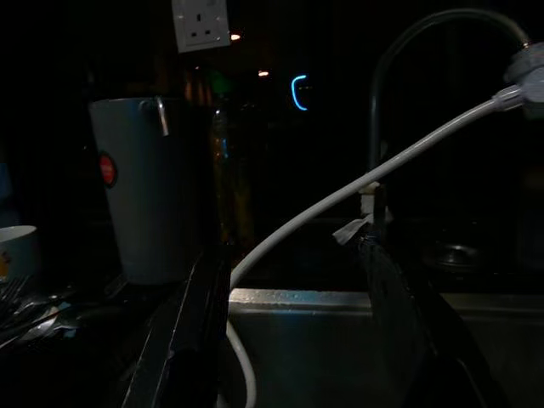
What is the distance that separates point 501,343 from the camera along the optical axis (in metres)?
0.397

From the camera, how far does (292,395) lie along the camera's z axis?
0.449m

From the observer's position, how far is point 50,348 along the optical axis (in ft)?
0.981

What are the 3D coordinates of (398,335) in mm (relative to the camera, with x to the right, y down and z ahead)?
(28, 33, 80)

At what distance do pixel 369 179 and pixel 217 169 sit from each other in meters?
0.200

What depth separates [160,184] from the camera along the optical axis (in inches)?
16.96

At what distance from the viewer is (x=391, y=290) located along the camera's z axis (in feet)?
0.284

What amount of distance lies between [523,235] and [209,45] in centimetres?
49.9

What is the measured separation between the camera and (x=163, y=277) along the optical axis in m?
0.453

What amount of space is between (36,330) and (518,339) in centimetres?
51.1

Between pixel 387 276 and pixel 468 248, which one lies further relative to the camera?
pixel 468 248

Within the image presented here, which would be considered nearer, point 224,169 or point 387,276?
point 387,276

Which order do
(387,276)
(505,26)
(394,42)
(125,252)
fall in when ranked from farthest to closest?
(125,252) → (394,42) → (505,26) → (387,276)

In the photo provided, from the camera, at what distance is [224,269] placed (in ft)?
0.290

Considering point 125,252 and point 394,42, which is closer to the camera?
point 394,42

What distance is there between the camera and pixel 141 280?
0.454 m

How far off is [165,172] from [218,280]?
37.5 cm

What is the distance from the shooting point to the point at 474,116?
31.7cm

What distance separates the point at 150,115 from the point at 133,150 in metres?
0.048

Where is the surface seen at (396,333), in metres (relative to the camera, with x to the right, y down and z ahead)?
(0.029, 0.033, 0.081)

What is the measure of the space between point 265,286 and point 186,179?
178 millimetres

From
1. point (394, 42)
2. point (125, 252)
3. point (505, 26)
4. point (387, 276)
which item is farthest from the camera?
point (125, 252)

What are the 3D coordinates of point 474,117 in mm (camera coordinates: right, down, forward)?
(184, -72, 318)
